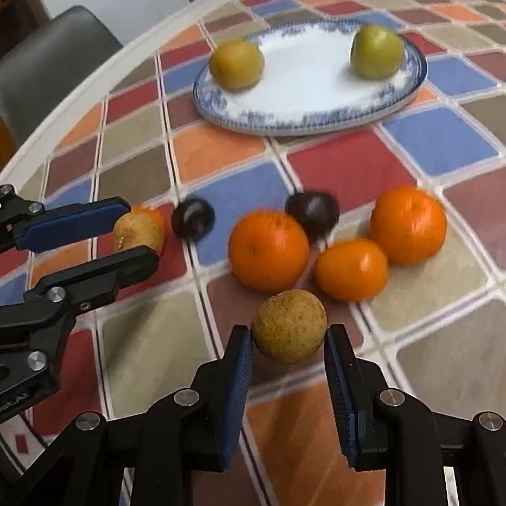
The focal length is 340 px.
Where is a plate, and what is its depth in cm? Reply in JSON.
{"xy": [308, 89], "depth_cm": 26.9}
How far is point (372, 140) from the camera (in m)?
0.23
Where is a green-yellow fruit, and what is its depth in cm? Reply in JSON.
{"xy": [378, 50], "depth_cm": 23.5}
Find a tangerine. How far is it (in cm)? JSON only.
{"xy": [350, 269], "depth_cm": 15.2}
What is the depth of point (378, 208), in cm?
16.4
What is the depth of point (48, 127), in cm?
36.8
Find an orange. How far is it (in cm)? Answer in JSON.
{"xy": [269, 249], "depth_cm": 15.5}
